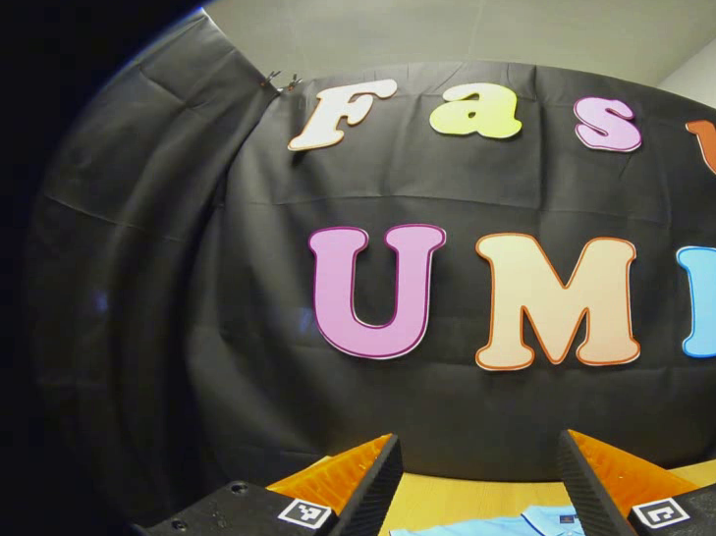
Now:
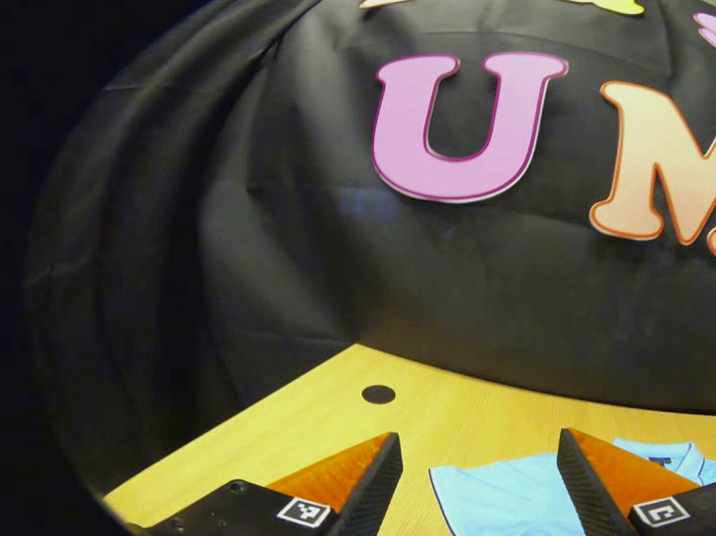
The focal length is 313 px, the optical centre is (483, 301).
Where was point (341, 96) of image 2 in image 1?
[284, 258]
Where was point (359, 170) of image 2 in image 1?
[309, 332]
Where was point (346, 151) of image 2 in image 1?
[295, 314]
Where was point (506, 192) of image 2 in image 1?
[414, 350]
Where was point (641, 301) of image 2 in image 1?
[530, 410]
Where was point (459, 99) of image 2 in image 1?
[371, 271]
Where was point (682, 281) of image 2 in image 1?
[563, 388]
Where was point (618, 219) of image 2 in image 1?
[497, 358]
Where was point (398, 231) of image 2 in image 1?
[344, 377]
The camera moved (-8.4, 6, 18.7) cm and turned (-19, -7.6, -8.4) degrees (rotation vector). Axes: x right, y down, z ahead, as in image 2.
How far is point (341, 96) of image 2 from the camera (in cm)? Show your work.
In image 1: (284, 258)
Lens distortion: too large to triangulate
Depth ≈ 40.9 cm
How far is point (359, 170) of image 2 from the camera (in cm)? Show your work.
In image 1: (309, 332)
Lens distortion: too large to triangulate
Depth ≈ 43.7 cm
